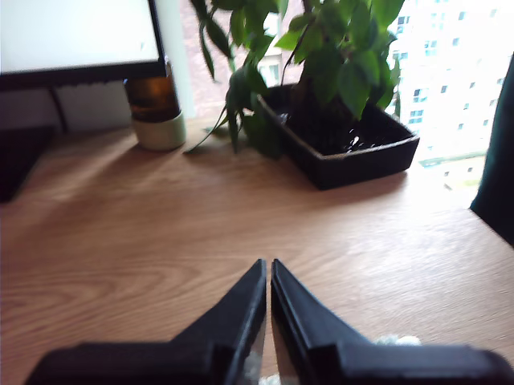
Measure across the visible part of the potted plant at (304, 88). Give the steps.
Actual span: about 21.2 cm
Edge pixels: (226, 98), (398, 78)
Span in pixels = sqrt((398 - 226)^2 + (98 - 78)^2) = 173 px
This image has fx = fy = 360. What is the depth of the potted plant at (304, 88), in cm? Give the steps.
Depth = focal length * actual span / span in pixels = 360 * 21.2 / 173 = 44.1 cm
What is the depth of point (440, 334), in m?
0.233
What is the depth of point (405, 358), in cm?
5.4
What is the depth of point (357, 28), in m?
0.352
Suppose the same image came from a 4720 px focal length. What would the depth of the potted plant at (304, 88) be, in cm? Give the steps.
Depth = focal length * actual span / span in pixels = 4720 * 21.2 / 173 = 578.4 cm
